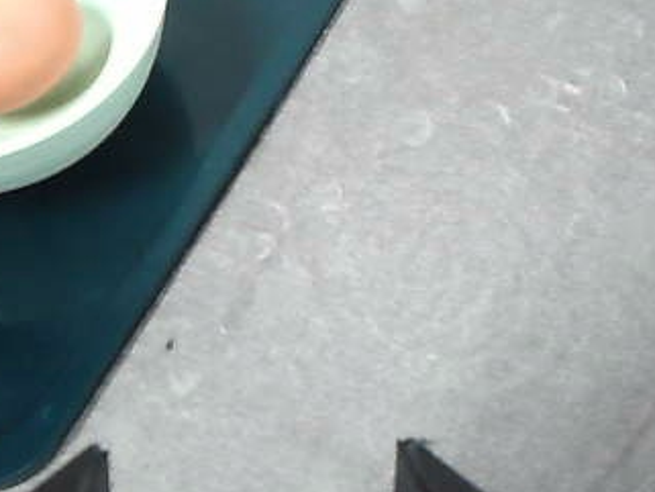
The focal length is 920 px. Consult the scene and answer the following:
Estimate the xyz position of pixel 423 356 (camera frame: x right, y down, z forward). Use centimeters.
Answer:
(3.0, 3.5, 29.6)

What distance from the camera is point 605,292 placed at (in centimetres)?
30.8

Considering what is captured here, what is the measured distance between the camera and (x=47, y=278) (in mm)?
297

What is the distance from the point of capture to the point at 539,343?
299 millimetres

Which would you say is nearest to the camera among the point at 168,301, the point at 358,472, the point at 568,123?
the point at 358,472

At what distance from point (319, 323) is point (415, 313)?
1.23 inches

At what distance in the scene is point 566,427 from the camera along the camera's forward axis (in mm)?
288

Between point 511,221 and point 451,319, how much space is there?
0.042m

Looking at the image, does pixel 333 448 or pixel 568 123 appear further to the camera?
pixel 568 123

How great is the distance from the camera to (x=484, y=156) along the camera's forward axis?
328mm

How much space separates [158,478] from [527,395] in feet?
0.382

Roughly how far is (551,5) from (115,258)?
0.190 meters

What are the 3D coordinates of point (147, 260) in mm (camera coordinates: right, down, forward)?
(-59, 5, 297)

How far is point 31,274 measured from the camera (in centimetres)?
29.7

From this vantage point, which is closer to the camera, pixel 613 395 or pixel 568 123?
pixel 613 395

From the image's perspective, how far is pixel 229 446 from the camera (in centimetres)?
28.0

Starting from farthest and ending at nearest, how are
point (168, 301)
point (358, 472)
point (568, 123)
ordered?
point (568, 123) > point (168, 301) > point (358, 472)

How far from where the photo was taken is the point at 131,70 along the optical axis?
266mm

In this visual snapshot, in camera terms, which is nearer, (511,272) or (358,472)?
(358,472)

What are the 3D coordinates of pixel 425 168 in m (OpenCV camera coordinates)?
(0.034, -0.027, 0.325)

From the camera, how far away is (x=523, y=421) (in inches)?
11.36

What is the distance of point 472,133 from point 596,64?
56 mm

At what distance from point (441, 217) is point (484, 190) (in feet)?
0.060
